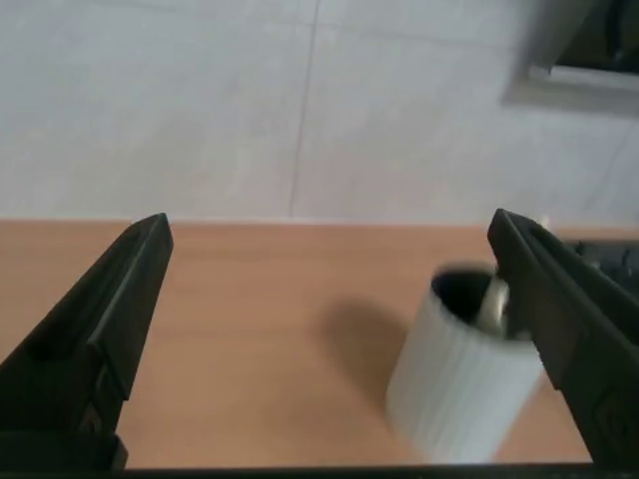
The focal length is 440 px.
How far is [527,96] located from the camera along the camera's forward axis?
96.4 centimetres

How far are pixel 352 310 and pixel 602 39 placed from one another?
2.161 ft

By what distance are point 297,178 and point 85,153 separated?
424mm

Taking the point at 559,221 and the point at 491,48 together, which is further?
the point at 559,221

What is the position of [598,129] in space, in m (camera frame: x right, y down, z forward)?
(0.676, -0.267, 1.069)

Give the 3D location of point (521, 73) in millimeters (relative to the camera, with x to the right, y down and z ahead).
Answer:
(426, -351, 929)

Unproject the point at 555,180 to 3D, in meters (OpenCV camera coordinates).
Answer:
(0.608, -0.153, 1.133)

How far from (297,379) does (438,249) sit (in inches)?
19.80

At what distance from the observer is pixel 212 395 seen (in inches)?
21.17

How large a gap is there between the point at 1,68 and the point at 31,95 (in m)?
0.06

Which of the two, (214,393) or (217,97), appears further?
(217,97)

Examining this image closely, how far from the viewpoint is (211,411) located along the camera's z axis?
0.52 m

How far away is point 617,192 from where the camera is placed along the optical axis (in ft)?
4.00

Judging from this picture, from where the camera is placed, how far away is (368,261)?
87.0 centimetres

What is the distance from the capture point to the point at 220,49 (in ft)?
2.50

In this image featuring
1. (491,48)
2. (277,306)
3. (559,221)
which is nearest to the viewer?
(277,306)

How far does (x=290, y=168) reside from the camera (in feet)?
3.04

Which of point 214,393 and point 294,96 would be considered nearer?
point 214,393

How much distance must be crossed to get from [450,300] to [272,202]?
539 mm

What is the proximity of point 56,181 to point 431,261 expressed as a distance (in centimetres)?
77.4

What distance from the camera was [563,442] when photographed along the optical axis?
586 mm

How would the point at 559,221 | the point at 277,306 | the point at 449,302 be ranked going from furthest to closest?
the point at 559,221
the point at 277,306
the point at 449,302

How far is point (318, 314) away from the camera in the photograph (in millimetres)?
707
